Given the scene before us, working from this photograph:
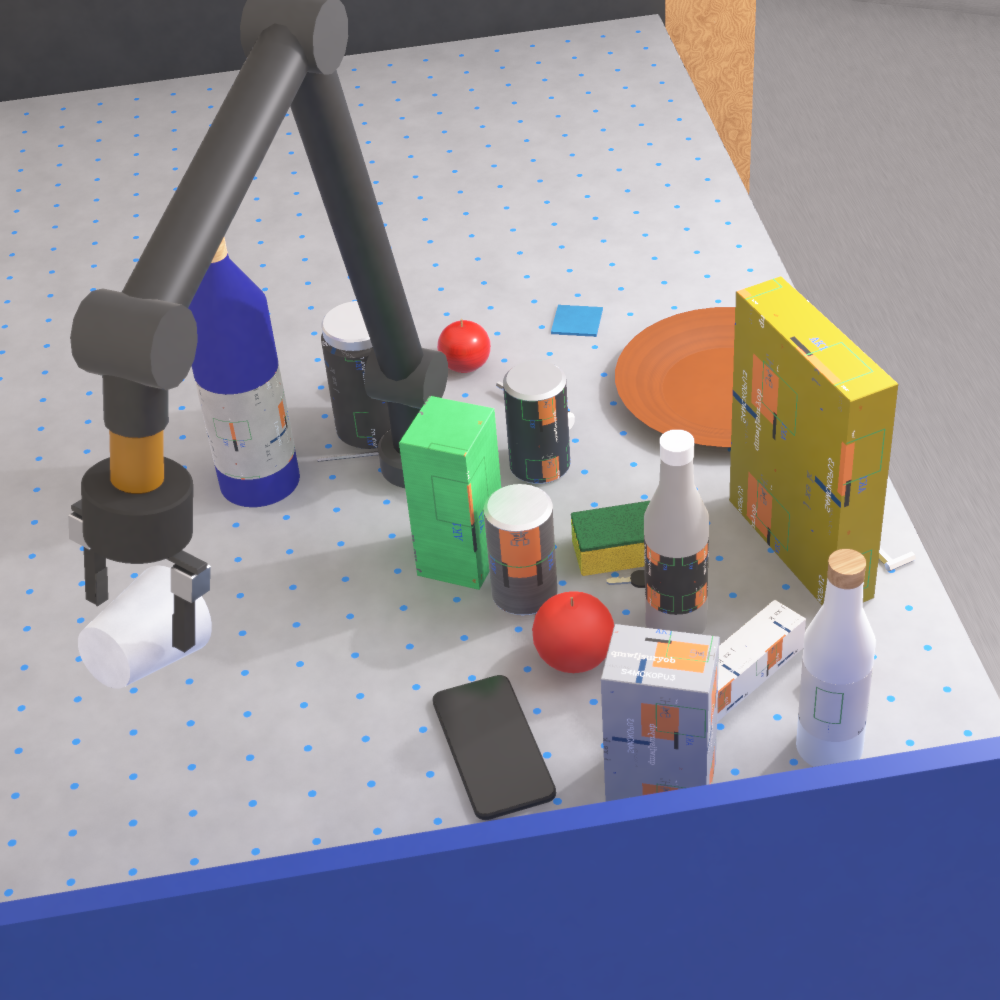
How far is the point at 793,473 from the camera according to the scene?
164.9cm

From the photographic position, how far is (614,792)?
151.3cm

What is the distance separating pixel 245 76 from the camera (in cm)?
136.9

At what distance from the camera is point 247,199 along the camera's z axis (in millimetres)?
2317

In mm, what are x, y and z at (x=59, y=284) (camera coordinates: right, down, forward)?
(-560, -274, 2195)

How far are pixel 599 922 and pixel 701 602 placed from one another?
1.330ft

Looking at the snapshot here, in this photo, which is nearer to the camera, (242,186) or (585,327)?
(242,186)

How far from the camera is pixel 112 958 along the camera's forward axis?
4.138 feet

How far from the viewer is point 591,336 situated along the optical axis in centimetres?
204.0

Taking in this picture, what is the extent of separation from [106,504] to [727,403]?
842mm

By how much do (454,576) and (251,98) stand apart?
0.568 metres

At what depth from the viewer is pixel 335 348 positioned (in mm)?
1828

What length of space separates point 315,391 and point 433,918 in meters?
0.847

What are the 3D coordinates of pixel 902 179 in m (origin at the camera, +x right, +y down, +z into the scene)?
(0.828, -0.659, 3.551)

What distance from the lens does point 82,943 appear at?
1.244 metres

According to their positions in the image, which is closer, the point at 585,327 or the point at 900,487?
the point at 585,327

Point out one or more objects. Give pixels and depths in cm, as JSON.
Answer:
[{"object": "tile", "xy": [577, 320], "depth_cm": 205.9}, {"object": "cup", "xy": [138, 632], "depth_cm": 137.1}]

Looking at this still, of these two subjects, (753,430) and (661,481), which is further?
(753,430)
